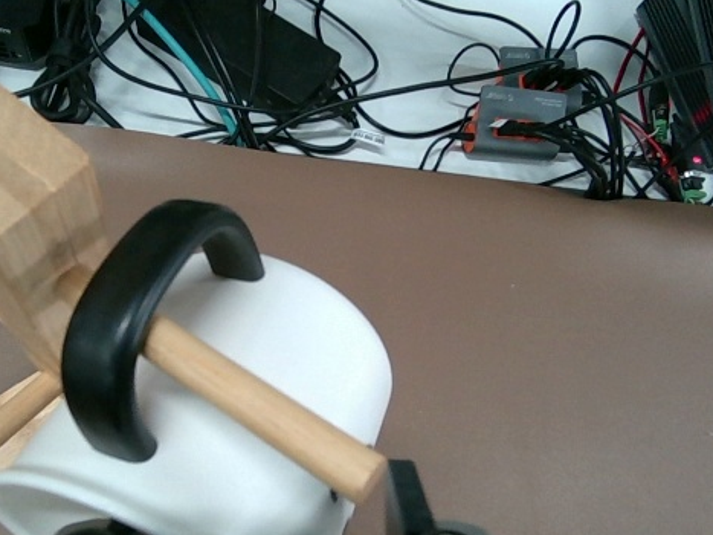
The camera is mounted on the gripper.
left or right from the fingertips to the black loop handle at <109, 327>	Left.
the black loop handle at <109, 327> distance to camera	105 millimeters.
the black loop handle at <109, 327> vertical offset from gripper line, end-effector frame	60 millimeters up.
